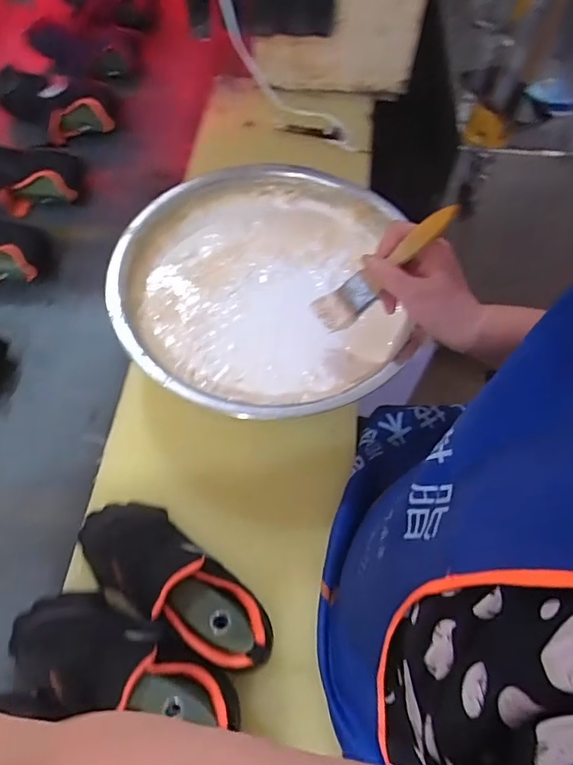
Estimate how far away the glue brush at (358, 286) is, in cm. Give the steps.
Edges: (316, 315), (458, 207)
Actual size parallel to the image plane: about 16.4 cm
Size in pixels = sqrt((458 - 316)^2 + (315 - 207)^2) = 178 px
Focal length: about 500 px
Distance = focal length * actual size / size in pixels = 500 * 16.4 / 178 = 46.1 cm
